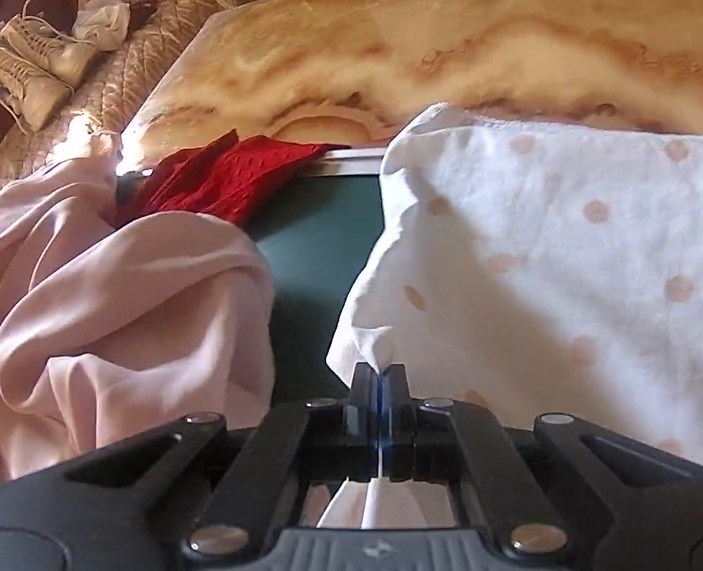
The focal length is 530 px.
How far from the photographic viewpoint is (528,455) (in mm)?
82

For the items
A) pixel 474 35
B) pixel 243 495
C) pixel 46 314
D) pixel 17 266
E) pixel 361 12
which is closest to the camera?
pixel 243 495

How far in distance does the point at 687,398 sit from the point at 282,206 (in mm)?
245

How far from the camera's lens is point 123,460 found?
75 millimetres

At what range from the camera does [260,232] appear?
12.80 inches

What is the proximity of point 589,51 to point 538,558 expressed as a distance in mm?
351

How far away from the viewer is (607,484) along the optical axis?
66mm

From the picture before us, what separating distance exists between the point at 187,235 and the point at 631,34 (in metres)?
0.316

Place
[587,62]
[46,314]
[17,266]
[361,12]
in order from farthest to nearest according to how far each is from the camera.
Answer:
[361,12] → [587,62] → [17,266] → [46,314]

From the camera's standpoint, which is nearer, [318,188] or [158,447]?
[158,447]

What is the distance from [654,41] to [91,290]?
0.367 m

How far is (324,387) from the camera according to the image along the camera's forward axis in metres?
0.257

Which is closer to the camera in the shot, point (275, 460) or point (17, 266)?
point (275, 460)

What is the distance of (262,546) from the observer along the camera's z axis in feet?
0.191

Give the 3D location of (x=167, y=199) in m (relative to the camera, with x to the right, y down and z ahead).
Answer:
(-0.124, -0.057, 0.348)

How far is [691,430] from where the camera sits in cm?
17.0

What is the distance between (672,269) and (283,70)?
352mm

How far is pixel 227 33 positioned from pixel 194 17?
0.159 meters

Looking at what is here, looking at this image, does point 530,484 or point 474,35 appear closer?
point 530,484

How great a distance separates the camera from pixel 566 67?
0.316m

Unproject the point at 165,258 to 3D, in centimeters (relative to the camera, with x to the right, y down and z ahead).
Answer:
(-7.3, -1.0, 20.6)

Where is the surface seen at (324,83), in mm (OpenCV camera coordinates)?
(-22, -156, 403)

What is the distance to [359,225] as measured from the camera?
0.297 meters
